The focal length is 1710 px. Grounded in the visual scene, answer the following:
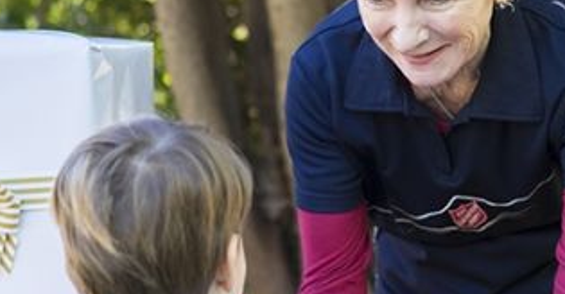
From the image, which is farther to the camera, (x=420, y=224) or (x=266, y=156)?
(x=266, y=156)

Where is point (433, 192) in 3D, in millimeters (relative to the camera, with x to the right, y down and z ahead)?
(205, 62, 2329)

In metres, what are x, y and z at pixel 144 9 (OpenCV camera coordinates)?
(-0.40, -0.40, 5.00)

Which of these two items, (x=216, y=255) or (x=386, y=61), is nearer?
(x=216, y=255)

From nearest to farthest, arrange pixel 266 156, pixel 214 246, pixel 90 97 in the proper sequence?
pixel 214 246 → pixel 90 97 → pixel 266 156

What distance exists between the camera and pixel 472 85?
7.52 feet

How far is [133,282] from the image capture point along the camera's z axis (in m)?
1.78

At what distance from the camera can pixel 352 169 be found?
2.34m

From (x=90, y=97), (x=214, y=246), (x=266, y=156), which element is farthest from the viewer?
(x=266, y=156)

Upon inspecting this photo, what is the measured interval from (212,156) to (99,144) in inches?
4.7

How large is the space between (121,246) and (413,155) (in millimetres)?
660

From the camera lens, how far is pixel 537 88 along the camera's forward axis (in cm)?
223

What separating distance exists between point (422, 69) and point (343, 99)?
19cm

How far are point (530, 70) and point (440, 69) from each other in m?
0.15

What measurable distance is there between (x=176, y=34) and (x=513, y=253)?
1.79m

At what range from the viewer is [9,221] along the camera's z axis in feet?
7.28

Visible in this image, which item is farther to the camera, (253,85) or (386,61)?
(253,85)

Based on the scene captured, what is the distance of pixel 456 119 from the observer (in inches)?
89.5

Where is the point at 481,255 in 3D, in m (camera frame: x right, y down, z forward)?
(0.28, 0.15, 2.43)

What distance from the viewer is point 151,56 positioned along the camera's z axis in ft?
7.96

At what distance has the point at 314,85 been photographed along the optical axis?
2.33 metres

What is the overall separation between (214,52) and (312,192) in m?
1.81

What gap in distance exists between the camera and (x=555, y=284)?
88.8 inches
